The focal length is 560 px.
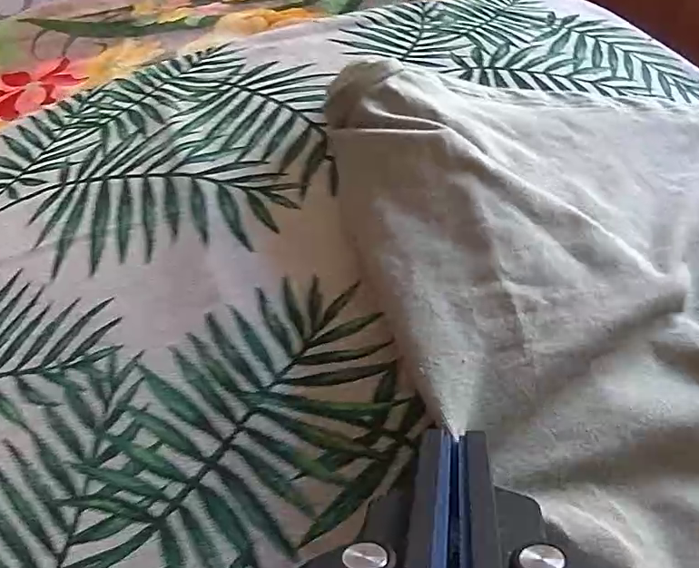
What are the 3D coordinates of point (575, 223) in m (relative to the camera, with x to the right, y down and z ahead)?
(0.070, -0.020, 0.165)

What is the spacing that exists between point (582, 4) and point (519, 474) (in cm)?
34.8

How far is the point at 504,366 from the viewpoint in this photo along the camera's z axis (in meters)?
0.14

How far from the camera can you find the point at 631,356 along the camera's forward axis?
14.3 centimetres

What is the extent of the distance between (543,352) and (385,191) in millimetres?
73

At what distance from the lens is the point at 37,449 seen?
144 mm

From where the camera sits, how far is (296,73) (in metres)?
0.27

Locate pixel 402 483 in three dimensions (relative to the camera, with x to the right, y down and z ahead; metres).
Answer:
(0.012, 0.049, 0.134)

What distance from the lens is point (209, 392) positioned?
0.15 m

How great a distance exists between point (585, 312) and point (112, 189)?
186mm

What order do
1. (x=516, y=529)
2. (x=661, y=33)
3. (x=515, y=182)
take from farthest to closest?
(x=661, y=33)
(x=515, y=182)
(x=516, y=529)

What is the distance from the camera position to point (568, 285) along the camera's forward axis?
0.15 metres

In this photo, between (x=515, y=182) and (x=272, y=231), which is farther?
(x=272, y=231)

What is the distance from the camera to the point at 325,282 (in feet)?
0.59

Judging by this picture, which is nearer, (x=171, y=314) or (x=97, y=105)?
(x=171, y=314)

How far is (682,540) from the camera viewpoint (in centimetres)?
10.9

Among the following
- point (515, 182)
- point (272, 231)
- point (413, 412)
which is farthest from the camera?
point (272, 231)

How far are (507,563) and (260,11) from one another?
104.0 centimetres

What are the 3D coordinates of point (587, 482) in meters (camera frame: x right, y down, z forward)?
(0.057, 0.049, 0.123)

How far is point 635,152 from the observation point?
0.21 m

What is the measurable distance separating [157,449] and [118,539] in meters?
0.03
